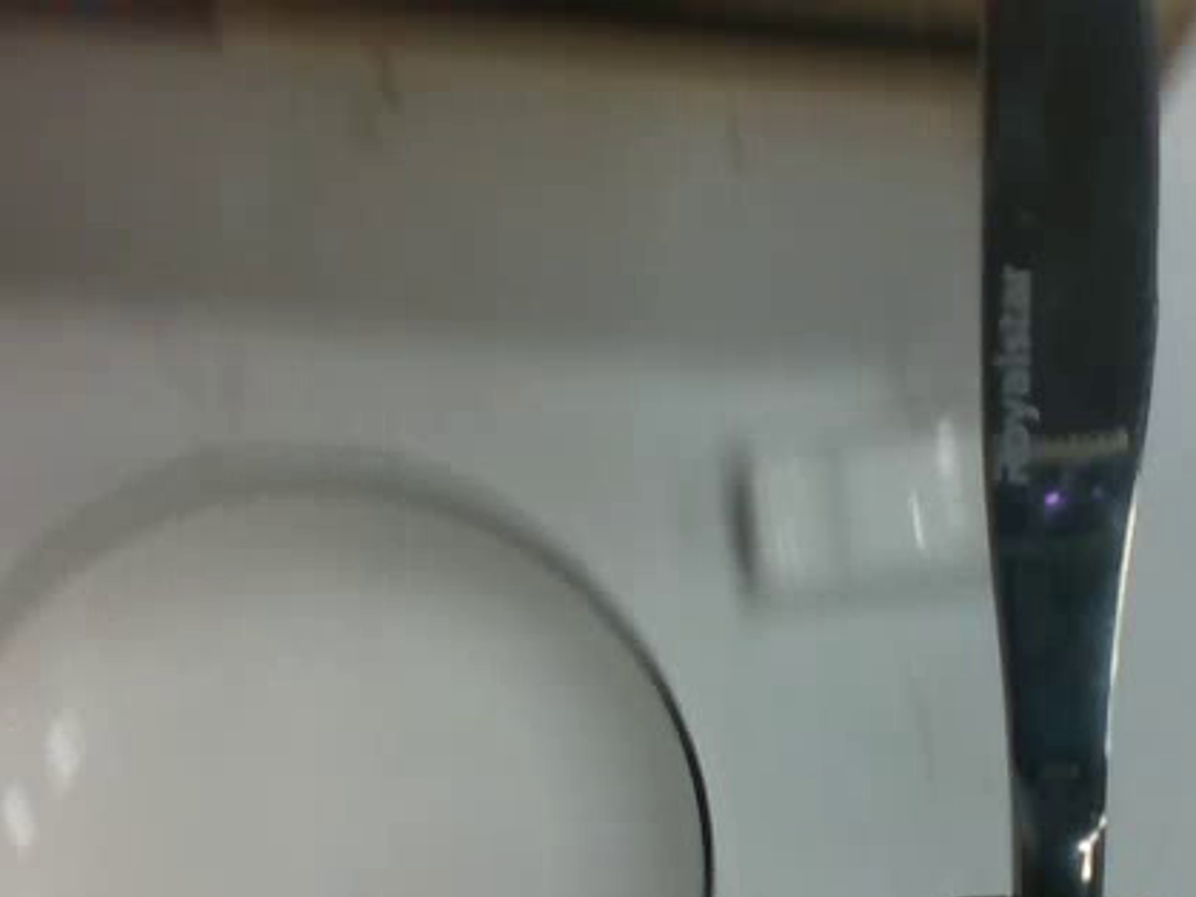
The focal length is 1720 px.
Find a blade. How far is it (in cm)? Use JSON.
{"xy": [1063, 427], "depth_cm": 17.4}
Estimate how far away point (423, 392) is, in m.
0.422
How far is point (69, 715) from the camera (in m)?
0.404
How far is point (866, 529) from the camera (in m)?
0.404
